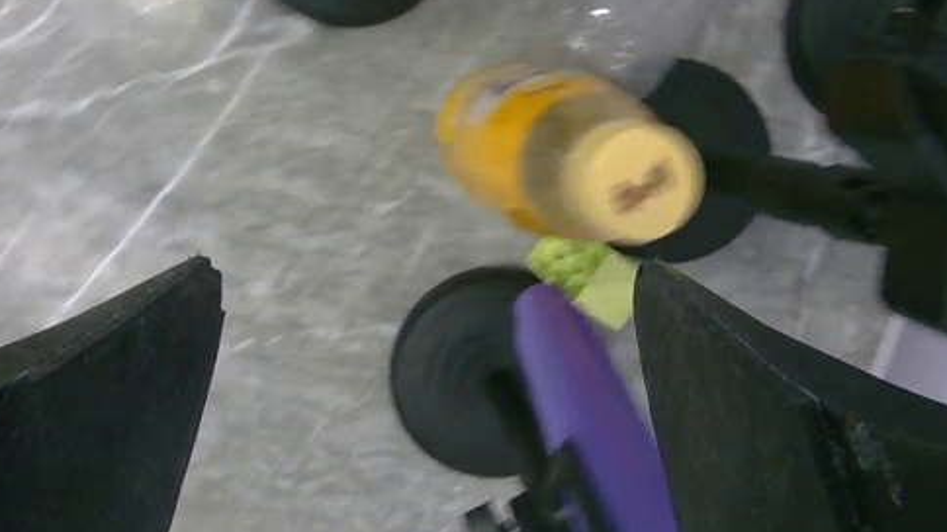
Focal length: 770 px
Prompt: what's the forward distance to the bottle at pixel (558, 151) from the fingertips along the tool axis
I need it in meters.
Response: Roughly 0.060 m.

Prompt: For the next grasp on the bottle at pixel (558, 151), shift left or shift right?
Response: Right.

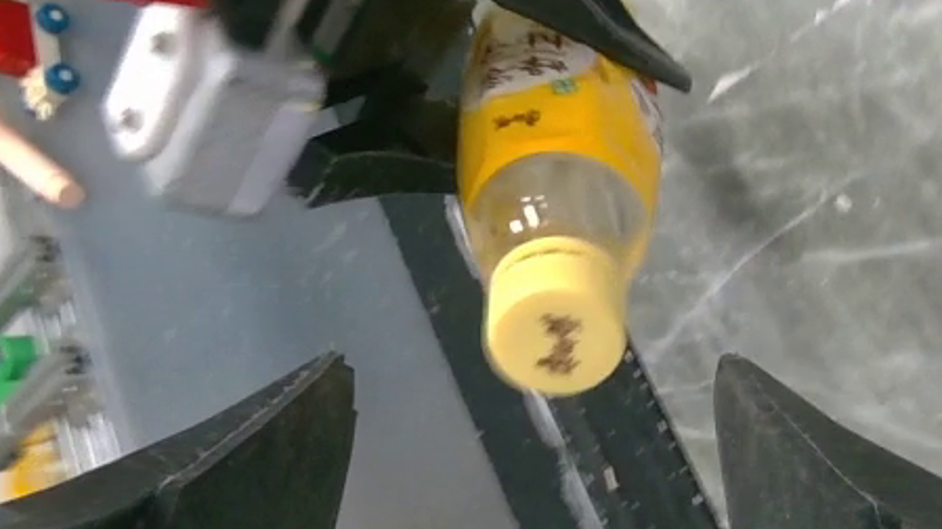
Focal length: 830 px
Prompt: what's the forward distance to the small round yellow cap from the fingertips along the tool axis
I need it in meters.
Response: Roughly 0.018 m.

